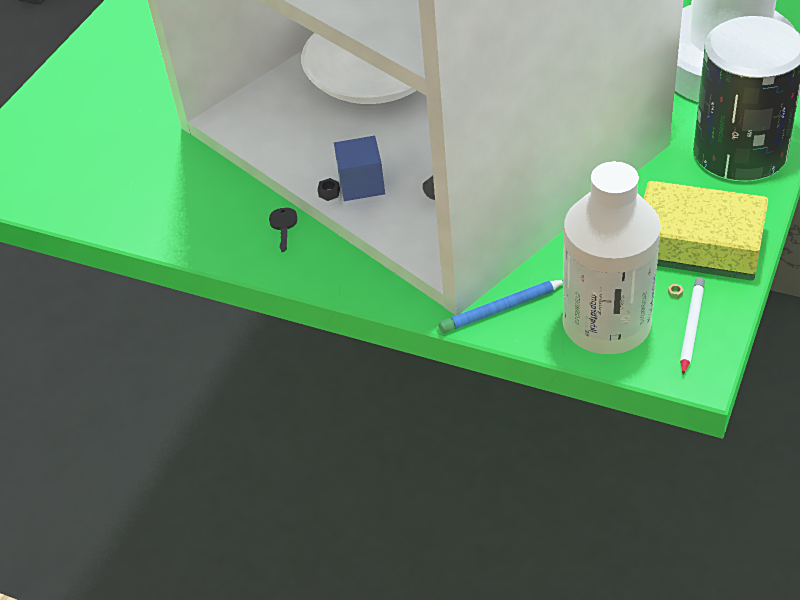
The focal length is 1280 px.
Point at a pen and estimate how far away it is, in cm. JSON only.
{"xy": [498, 306], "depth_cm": 93.0}
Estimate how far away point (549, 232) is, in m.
0.975
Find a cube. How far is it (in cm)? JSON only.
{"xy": [359, 168], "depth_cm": 99.1}
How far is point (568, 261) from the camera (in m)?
0.863
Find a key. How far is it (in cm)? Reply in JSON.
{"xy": [283, 223], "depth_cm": 101.7}
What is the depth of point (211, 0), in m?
1.049
